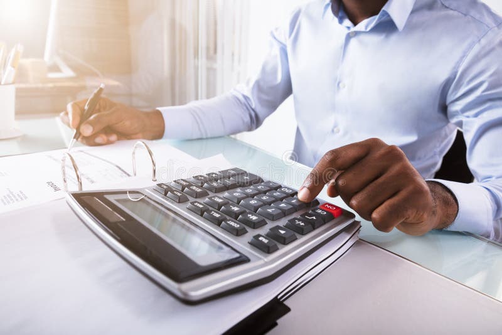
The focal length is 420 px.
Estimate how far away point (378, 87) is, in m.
0.647
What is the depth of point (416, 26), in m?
0.611
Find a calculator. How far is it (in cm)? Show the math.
Position in the image: (209, 230)
Edge pixels: (84, 223), (345, 228)
Size in pixels = √((345 - 84)² + (228 - 223)²) = 261 px
Real size ≈ 19.6 cm
Distance from the camera = focal length · real size / size in pixels = 420 · 19.6 / 261 = 31.5 cm
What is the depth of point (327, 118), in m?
0.723
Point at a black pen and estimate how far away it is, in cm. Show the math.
Position in the image: (87, 112)
Edge pixels: (68, 150), (102, 83)
Size in pixels = √((102 - 68)² + (150 - 83)²) = 75 px
Real size ≈ 10.3 cm
Distance from the camera = focal length · real size / size in pixels = 420 · 10.3 / 75 = 57.7 cm
